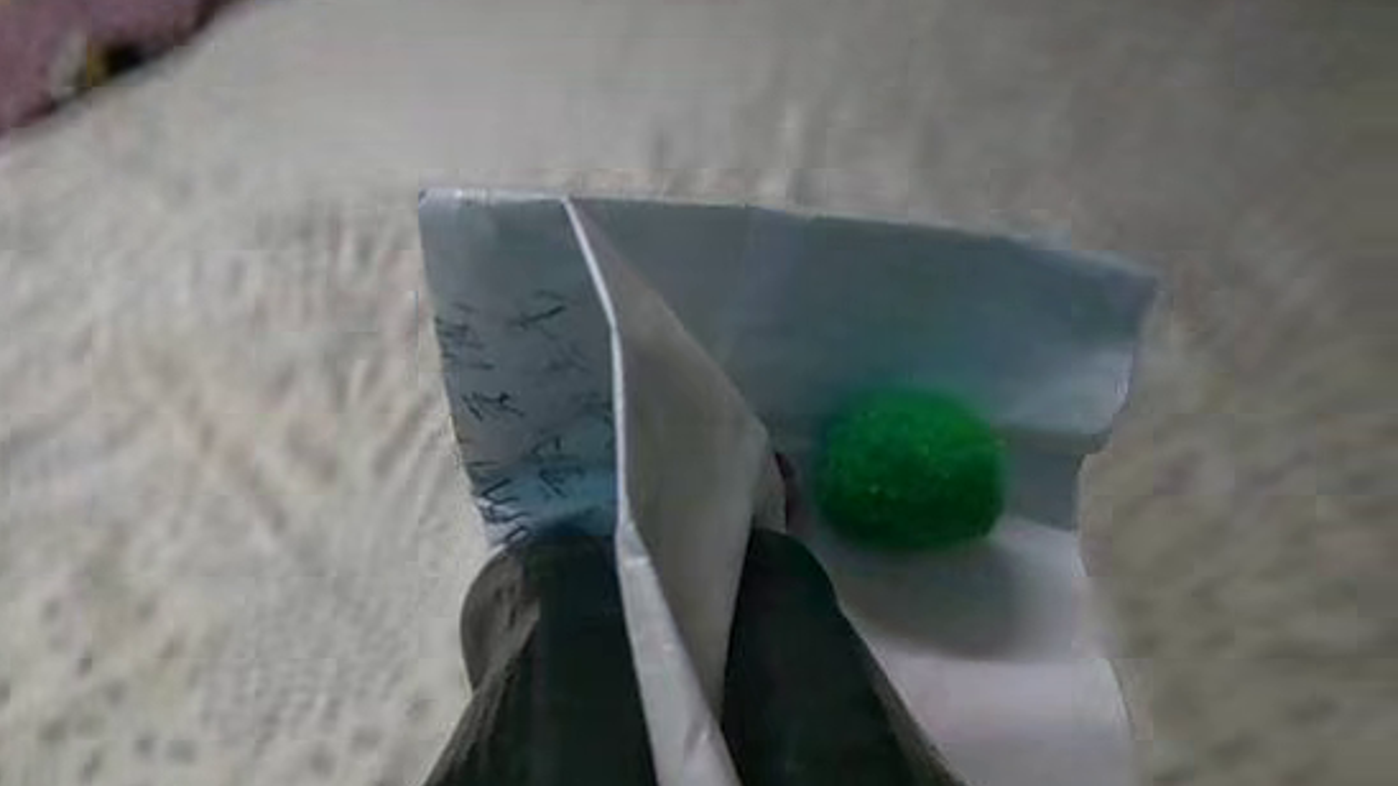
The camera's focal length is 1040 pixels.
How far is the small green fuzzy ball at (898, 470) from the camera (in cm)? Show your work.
Actual size ≈ 2.0 cm
Opposite edges: (817, 470), (1003, 470)
Size in pixels = 1003 - 817 = 186 px
Distance from the camera = focal length · actual size / size in pixels = 1040 · 2.0 / 186 = 11.2 cm
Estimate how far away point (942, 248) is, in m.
0.11
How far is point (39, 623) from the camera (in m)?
0.28
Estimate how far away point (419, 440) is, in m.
0.34
